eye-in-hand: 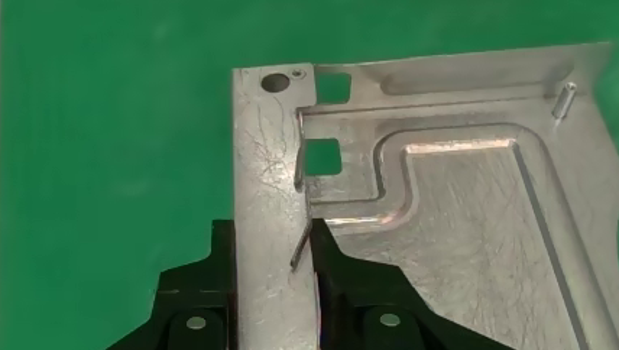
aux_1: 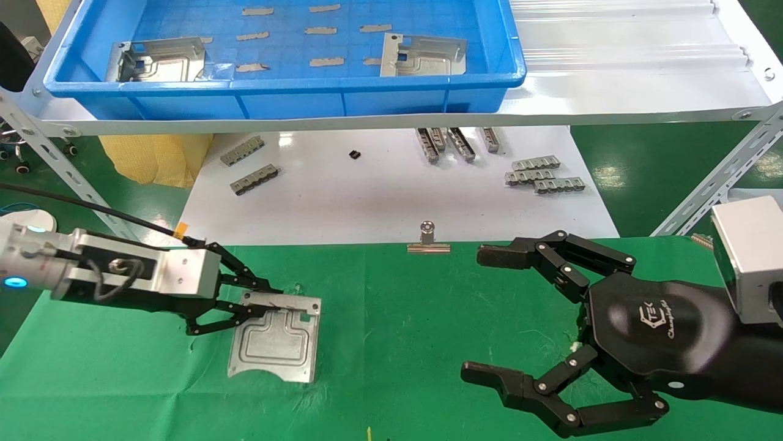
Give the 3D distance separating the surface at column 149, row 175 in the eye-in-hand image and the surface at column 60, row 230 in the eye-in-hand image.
1.8 inches.
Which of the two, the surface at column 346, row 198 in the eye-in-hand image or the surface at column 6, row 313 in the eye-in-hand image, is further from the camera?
The surface at column 6, row 313 in the eye-in-hand image.
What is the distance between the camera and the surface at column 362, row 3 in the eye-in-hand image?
10.2 inches.
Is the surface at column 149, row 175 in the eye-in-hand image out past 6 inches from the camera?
Yes.
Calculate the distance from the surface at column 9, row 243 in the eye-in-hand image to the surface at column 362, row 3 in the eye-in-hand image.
6.9 inches.
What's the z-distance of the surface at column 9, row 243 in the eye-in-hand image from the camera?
9.9 inches.
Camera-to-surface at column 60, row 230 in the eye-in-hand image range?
9.8 inches.
